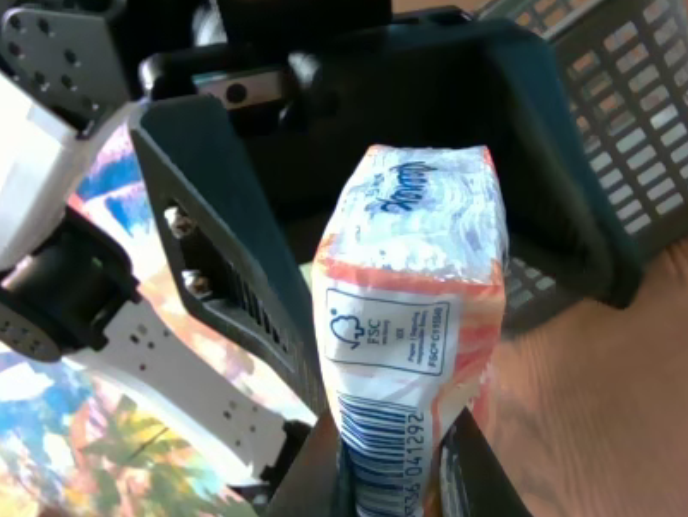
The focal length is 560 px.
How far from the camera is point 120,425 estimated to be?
1372 millimetres

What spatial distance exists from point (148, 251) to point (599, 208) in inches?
42.61

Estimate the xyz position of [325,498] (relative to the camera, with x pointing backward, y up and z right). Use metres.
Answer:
(-0.067, -0.029, -0.002)

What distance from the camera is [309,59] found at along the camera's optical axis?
0.492 ft

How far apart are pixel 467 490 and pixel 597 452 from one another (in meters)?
0.47

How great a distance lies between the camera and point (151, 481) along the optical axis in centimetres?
146.4

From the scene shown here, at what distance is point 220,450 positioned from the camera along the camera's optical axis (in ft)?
1.64

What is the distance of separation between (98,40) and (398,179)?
19.3 centimetres

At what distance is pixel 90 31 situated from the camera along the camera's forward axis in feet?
0.73

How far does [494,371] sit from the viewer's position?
0.64 m

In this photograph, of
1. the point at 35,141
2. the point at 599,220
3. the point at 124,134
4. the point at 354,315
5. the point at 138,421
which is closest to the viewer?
the point at 354,315

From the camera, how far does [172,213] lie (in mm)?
141

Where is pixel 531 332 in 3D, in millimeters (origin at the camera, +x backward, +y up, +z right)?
(-637, -86, 219)

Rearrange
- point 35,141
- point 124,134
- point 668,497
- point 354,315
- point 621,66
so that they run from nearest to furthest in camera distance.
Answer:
point 354,315
point 35,141
point 668,497
point 621,66
point 124,134

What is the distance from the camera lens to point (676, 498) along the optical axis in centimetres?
39.6

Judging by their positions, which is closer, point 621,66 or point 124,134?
point 621,66

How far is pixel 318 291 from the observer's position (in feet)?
0.23

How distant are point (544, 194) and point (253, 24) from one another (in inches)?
3.59

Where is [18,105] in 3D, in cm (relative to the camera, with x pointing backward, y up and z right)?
(-28.0, 7.4, -15.7)

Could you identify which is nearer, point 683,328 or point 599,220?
point 599,220

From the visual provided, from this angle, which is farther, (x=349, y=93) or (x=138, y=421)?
(x=138, y=421)

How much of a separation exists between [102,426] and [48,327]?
1098 mm

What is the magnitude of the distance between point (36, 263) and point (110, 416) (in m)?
1.07
